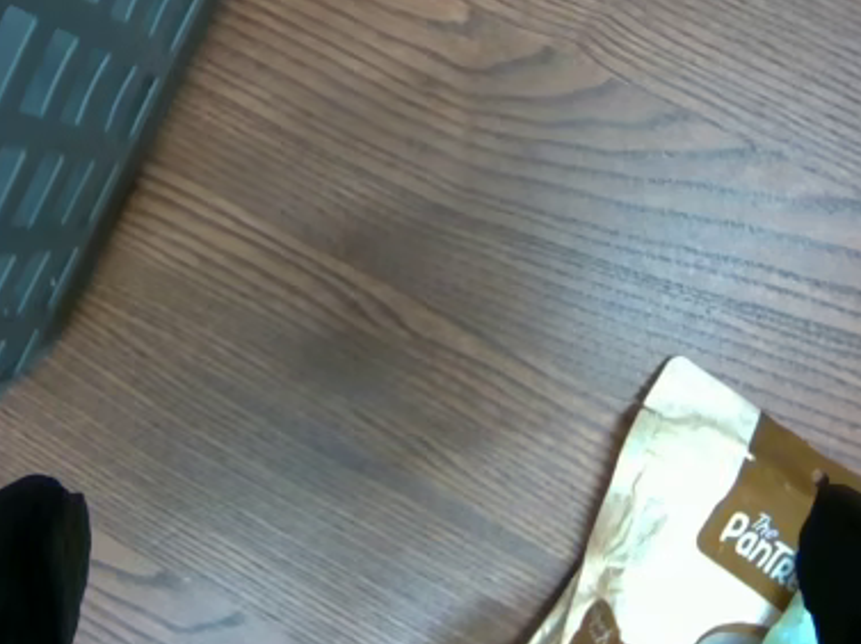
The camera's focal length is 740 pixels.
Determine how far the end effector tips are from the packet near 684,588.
About 0.246 m straight-line.
